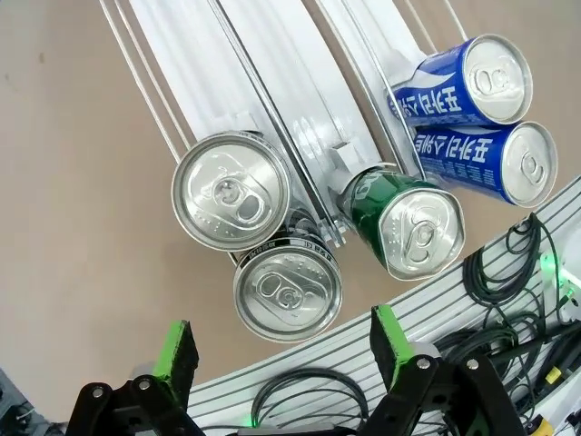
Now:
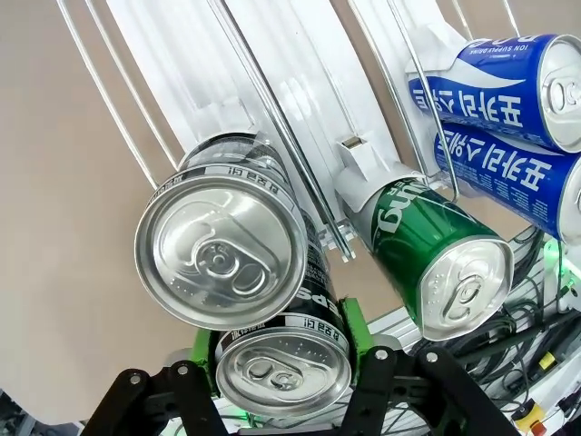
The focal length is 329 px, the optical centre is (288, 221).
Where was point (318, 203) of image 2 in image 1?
[314, 200]
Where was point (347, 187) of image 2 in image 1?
[335, 181]
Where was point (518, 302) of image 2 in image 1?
[519, 314]
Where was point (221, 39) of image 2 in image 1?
[234, 65]
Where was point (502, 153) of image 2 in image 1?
[459, 141]
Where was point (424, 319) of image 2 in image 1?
[387, 258]
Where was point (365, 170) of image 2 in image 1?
[348, 164]
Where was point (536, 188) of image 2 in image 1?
[483, 160]
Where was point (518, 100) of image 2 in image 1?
[453, 88]
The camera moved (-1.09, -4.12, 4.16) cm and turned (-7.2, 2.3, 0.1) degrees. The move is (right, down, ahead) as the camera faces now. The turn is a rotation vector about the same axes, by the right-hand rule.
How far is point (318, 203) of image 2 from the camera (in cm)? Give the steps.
Same point in image 1: (314, 200)
Lens distortion: small
With the camera's turn undone = (314, 200) rotated by (7.2, -2.3, -0.1) degrees = (301, 158)
Parallax in y = 158 - 203 = -45 px
Pixels from centre = 158 - 221 = -63 px
Depth = (focal length * move down - pixels from centre * move ahead) / parallax = (329 * (-4.12) - (-63) * 4.16) / (-45) = (-1355.48 - (-262.08)) / (-45) = -1093.4 / (-45) = 24.3 cm
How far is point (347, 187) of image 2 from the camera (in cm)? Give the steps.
Same point in image 1: (335, 181)
Lens distortion: small
With the camera's turn undone = (335, 181) rotated by (7.2, -2.3, -0.1) degrees = (322, 138)
Parallax in y = 138 - 187 = -49 px
Pixels from centre = 138 - 221 = -83 px
Depth = (focal length * move down - pixels from centre * move ahead) / parallax = (329 * (-4.12) - (-83) * 4.16) / (-49) = (-1355.48 - (-345.28)) / (-49) = -1010.2 / (-49) = 20.6 cm
